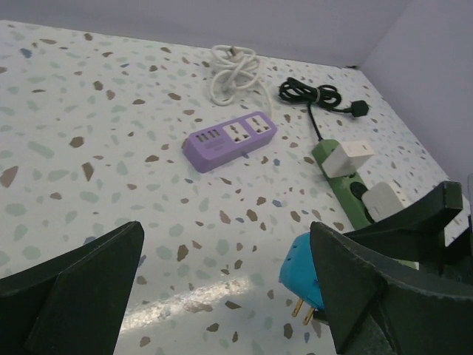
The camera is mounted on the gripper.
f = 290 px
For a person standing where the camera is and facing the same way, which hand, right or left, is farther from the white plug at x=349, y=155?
Left

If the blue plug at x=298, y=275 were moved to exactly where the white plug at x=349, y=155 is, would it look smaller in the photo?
Yes

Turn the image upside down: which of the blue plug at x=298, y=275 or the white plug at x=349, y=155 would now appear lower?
The white plug

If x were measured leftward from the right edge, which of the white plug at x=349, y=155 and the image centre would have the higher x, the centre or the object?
The centre

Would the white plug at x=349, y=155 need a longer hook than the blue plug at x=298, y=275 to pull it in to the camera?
Yes

